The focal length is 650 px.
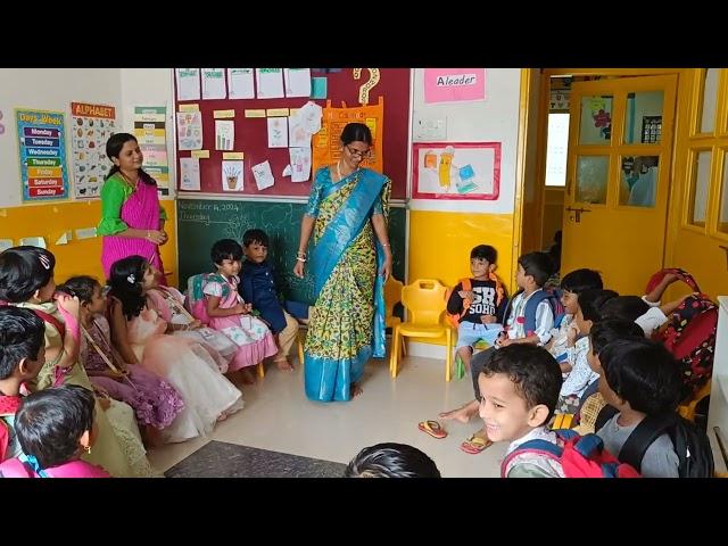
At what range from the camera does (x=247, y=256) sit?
407cm

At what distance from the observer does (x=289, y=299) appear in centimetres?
455

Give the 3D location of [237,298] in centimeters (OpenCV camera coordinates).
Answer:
(-73, 15, 373)

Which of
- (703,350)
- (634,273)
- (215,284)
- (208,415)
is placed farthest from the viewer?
(634,273)

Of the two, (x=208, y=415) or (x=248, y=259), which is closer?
(x=208, y=415)

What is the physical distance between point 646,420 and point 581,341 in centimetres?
91

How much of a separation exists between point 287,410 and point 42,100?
242cm

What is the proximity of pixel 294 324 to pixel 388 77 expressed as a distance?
1653mm

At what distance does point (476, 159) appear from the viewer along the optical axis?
395 centimetres

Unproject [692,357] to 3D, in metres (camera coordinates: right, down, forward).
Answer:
(1.26, 0.32, 2.48)

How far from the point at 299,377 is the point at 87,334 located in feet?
4.98

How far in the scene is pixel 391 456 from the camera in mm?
1063

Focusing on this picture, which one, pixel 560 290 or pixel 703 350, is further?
pixel 560 290

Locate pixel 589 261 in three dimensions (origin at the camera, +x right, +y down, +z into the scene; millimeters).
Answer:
(1810, -96, 5195)

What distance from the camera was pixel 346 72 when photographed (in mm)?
4156

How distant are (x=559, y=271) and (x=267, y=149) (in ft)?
10.0

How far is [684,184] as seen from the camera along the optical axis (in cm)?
423

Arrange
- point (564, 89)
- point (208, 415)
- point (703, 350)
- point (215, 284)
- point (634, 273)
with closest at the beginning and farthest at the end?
point (703, 350)
point (208, 415)
point (215, 284)
point (634, 273)
point (564, 89)

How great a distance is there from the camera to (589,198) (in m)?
5.15

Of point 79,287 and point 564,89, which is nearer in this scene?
point 79,287

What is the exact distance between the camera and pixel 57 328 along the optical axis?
2027 mm

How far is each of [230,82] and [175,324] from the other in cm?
193

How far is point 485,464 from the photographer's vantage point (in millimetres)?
2723
